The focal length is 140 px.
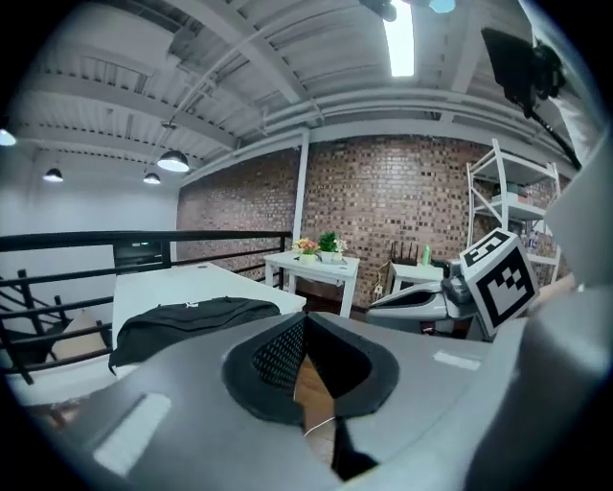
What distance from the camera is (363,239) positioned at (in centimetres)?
171.1

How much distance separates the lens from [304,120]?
167.3cm

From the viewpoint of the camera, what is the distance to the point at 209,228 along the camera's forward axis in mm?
3334

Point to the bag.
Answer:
(187, 319)

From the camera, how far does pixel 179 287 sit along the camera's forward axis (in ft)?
1.622

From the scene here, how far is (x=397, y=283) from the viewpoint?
1.050 meters

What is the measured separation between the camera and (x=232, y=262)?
2902 mm

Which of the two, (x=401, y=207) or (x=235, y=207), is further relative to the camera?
(x=235, y=207)

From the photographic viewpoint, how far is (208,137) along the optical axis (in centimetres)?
208.8

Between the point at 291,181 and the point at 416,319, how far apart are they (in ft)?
7.612

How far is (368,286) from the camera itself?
5.574 feet

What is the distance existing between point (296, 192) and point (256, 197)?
867 mm

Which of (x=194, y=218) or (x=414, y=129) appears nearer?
(x=414, y=129)

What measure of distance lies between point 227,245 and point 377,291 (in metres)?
3.002

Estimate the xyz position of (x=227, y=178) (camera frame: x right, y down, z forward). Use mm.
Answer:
(-1833, -1485, 2952)

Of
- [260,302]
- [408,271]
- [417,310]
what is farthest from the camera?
[408,271]

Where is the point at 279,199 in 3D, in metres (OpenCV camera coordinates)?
(-0.445, -0.698, 2.275)

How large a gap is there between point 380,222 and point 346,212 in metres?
0.448
